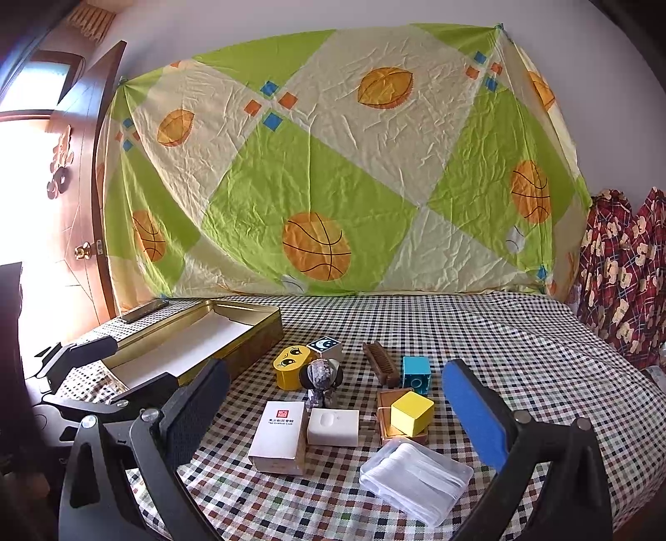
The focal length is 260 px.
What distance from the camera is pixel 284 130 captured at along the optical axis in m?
0.494

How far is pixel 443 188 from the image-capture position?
49.6 cm

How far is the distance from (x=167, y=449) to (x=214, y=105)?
0.719 m

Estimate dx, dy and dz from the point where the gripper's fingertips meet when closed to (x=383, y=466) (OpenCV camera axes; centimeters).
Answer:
(3.5, 10.0, 2.8)

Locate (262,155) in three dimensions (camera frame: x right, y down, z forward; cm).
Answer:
(-17.0, -30.1, 51.3)

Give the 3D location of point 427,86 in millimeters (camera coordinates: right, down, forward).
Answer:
(212, -467, 432)

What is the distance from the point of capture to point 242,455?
189mm

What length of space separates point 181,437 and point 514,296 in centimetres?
63.2

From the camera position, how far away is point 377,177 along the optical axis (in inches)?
19.99

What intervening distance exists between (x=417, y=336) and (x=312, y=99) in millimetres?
545

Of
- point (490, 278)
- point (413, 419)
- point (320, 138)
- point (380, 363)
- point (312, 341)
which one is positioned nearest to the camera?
point (413, 419)

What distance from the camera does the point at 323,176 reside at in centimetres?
51.8

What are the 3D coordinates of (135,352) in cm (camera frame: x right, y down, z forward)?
(-33.9, 11.2, 32.4)

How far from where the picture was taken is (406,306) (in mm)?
532

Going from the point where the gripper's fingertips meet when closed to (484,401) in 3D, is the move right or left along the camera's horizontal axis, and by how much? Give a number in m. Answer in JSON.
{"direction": "right", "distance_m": 0.051}

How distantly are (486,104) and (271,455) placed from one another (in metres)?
0.753

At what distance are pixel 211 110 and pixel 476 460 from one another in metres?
0.819

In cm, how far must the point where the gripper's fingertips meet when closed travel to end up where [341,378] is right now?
13.5

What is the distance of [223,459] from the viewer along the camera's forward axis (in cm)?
18.1

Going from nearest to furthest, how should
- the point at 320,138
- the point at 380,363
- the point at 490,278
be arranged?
the point at 380,363 < the point at 320,138 < the point at 490,278

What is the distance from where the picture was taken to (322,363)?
0.865 feet

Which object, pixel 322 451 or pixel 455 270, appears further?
pixel 455 270

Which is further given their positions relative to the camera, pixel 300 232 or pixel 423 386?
pixel 300 232

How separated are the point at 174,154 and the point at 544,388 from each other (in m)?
0.900

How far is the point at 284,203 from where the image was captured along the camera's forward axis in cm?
54.0

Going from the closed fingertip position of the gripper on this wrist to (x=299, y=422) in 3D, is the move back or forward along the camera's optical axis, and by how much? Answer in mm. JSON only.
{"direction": "forward", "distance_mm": 77}
